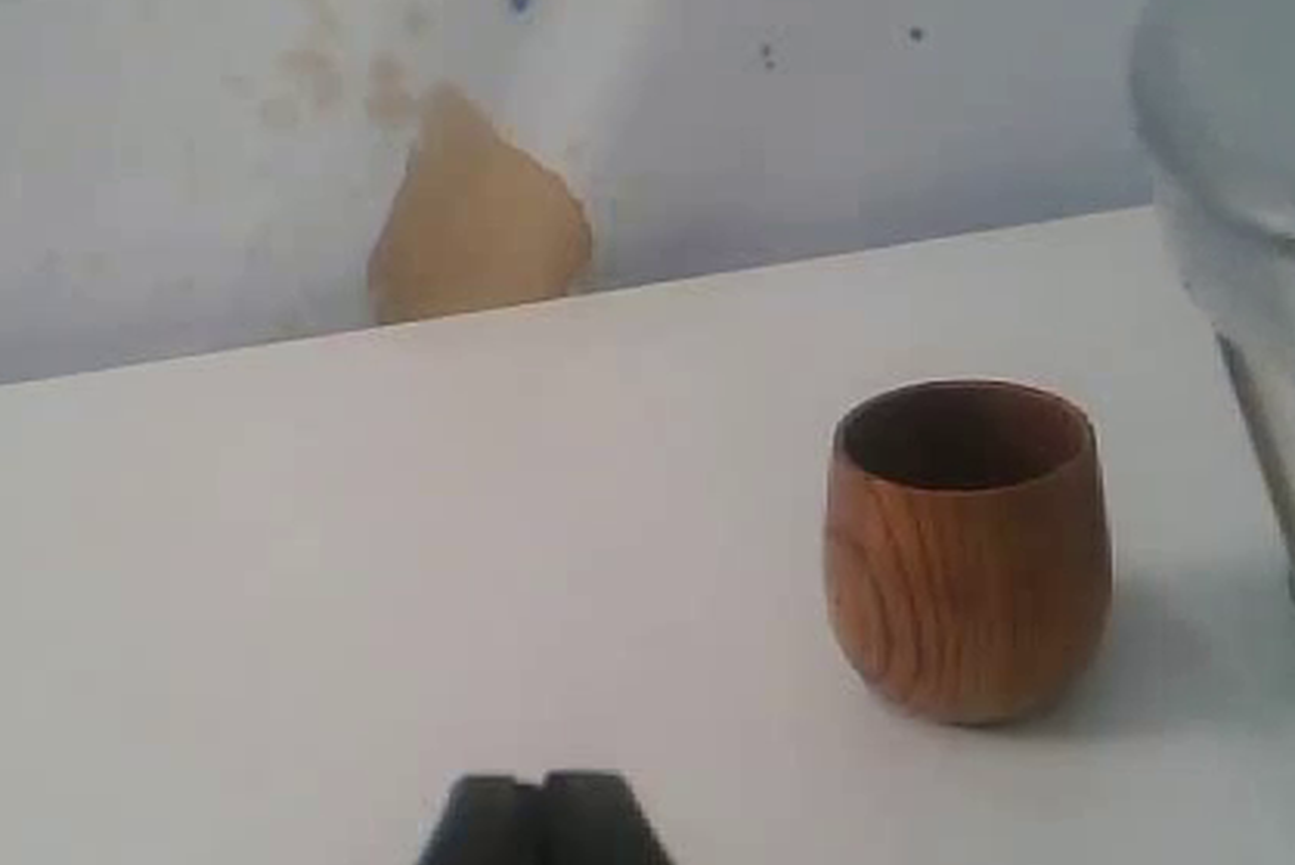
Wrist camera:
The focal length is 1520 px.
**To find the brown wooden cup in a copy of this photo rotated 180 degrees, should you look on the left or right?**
left

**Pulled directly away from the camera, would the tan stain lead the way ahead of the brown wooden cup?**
yes

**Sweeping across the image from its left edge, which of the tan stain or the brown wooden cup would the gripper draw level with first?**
the tan stain

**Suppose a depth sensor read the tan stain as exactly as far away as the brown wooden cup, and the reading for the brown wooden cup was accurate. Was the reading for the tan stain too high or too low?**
too low

